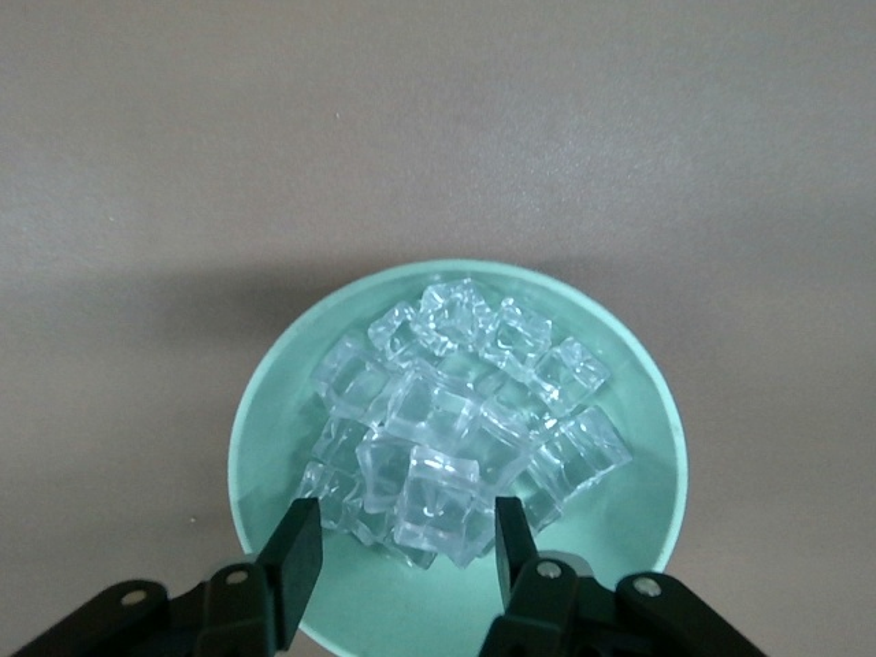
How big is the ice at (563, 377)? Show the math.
True size ≈ 2.2 cm
Edges: (542, 399), (590, 352)
Size in the image = sqrt((590 - 542)^2 + (399 - 352)^2) = 67 px
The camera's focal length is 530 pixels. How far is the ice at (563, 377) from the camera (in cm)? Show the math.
Distance = focal length * true size / size in the image = 530 * 2.2 / 67 = 17.4 cm
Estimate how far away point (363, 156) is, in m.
0.191
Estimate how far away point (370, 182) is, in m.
0.192
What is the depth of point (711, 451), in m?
0.206
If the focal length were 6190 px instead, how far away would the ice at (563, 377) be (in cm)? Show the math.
Distance = focal length * true size / size in the image = 6190 * 2.2 / 67 = 203.3 cm
